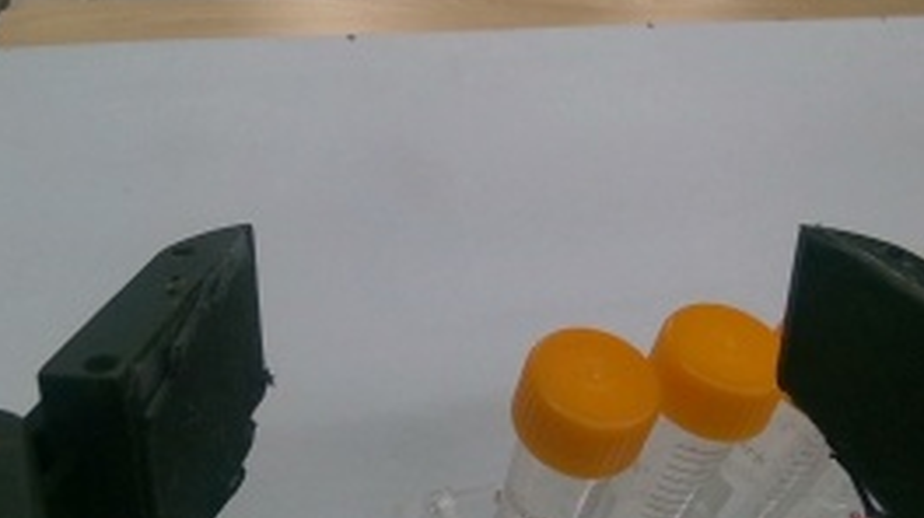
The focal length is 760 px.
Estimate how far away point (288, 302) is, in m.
0.283
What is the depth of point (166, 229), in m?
0.305
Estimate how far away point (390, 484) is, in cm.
23.2
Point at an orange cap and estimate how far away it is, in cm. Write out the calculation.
Pixel: (586, 404)
Opposite edges: (563, 470), (608, 337)
Size in the image = √((608 - 563)² + (470 - 337)²) = 140 px
Real size ≈ 2.1 cm
Distance = focal length · real size / size in the image = 760 · 2.1 / 140 = 11.4 cm
